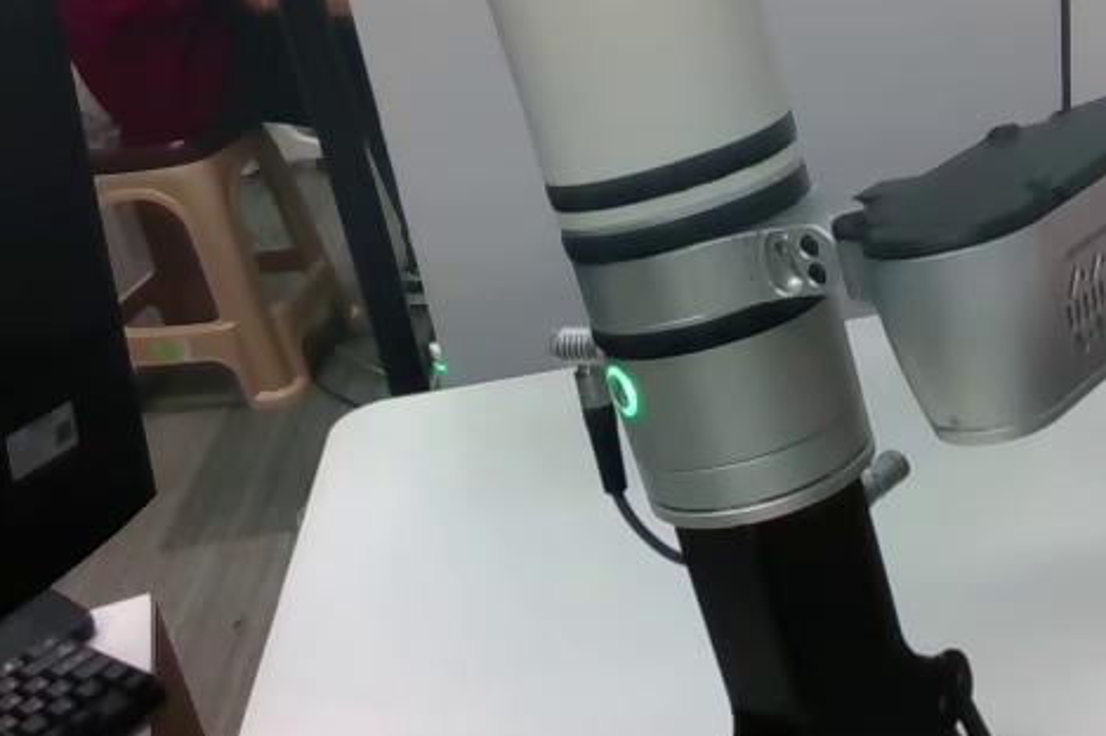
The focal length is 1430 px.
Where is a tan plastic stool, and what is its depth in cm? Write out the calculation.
Position in the image: (206, 293)
Opposite edges: (201, 148), (250, 402)
Span in the image = √((250 - 201)² + (402 - 148)²) = 259 px
Actual span ≈ 42.4 cm
Distance from the camera = focal length × actual span / span in the image = 1430 × 42.4 / 259 = 234.1 cm
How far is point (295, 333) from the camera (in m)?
2.448
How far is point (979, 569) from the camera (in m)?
0.542
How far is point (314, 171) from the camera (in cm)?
292.0
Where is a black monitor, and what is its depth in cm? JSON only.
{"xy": [31, 435], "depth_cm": 81.0}
